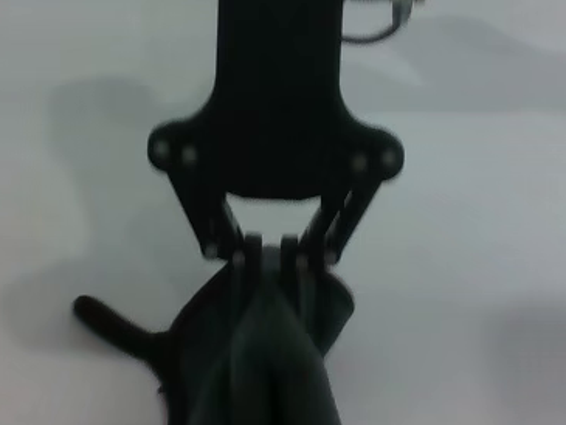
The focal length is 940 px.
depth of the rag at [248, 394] The camera is 31.6 cm from the rag at [248, 394].
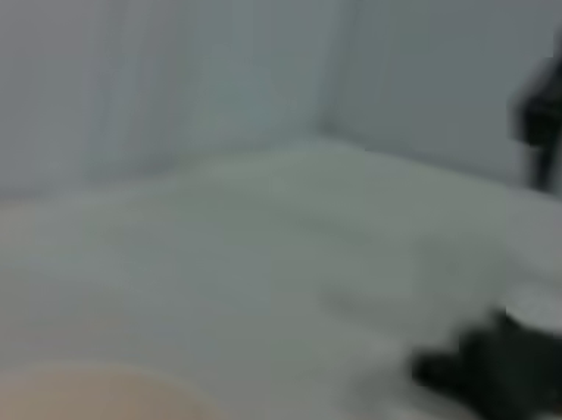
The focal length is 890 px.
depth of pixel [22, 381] The camera is 39.6 cm from pixel [22, 381].
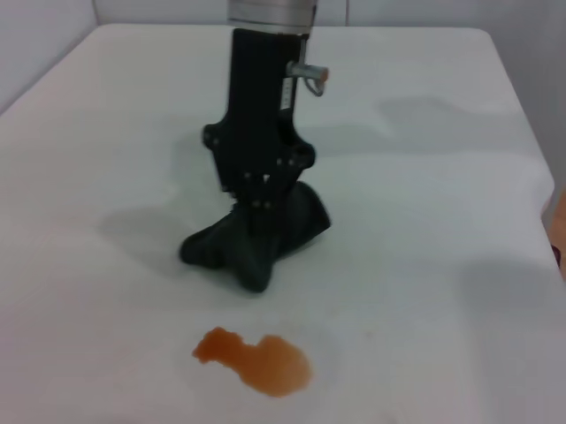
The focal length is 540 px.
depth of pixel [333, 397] The camera is 33.6 cm from pixel [333, 397].
